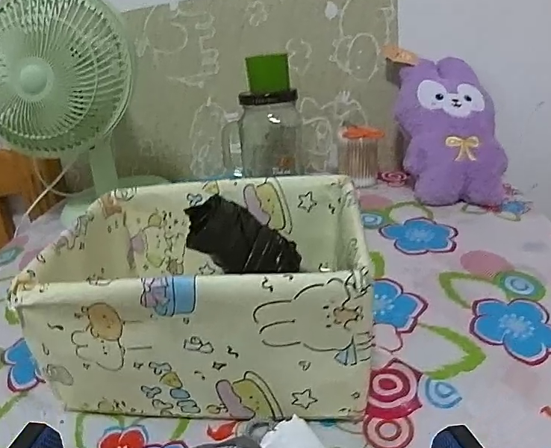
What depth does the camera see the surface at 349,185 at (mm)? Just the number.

319

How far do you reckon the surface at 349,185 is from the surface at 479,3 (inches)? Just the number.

18.6

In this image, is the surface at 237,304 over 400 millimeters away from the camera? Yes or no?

no

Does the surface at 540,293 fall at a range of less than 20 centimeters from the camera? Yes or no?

no

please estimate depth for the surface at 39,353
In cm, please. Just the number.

23.3

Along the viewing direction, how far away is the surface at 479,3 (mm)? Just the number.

576

